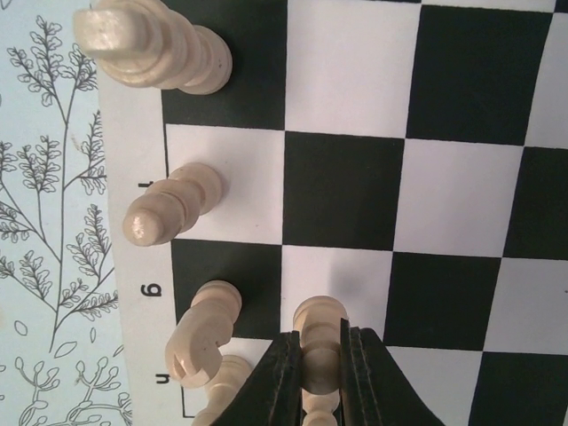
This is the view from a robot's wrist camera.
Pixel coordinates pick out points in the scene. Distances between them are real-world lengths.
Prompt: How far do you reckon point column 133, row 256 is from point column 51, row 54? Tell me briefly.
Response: Estimated: 6.6 cm.

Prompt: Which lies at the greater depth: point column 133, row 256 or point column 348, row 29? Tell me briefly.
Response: It's point column 133, row 256.

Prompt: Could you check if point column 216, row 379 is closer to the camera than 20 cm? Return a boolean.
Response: True

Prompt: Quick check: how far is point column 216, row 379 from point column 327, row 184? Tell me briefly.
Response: Around 7.8 cm, point to point.

